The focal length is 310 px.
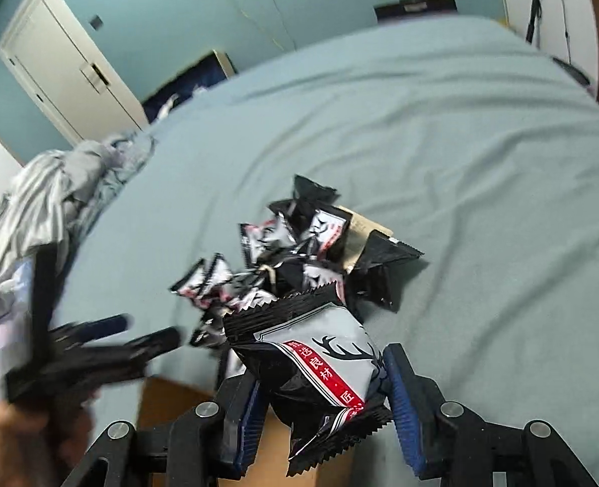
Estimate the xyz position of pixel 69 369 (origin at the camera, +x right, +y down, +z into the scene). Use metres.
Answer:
(-0.148, 0.073, 0.145)

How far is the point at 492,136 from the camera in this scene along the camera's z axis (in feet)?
1.041

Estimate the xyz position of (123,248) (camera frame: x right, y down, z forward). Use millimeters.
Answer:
(-348, 1, 544)

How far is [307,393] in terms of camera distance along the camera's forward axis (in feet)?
0.312

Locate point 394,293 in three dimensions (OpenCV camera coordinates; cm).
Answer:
(8.3, 4.4, 26.2)

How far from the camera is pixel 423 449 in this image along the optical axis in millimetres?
58

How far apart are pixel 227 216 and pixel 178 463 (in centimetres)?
39.8

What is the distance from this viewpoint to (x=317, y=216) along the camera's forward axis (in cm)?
31.8

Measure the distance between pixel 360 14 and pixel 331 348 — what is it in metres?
1.750

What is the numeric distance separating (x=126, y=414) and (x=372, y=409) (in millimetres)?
367

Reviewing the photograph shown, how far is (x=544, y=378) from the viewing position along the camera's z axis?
161 millimetres

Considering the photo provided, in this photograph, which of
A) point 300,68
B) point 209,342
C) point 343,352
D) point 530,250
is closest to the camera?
point 343,352

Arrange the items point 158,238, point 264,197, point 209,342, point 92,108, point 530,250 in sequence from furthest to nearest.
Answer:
point 92,108
point 158,238
point 264,197
point 209,342
point 530,250

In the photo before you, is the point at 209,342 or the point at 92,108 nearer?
the point at 209,342

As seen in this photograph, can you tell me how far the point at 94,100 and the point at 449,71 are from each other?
8.040 ft

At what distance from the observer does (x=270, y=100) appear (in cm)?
63.2

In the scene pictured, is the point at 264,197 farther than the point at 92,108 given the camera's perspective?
No

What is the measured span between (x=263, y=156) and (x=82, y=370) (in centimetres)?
41.0

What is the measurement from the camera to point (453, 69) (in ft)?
1.430

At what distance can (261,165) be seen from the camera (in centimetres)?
47.6

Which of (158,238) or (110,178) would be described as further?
(110,178)

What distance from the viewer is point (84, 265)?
607mm

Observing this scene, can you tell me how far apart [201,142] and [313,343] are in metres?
0.658
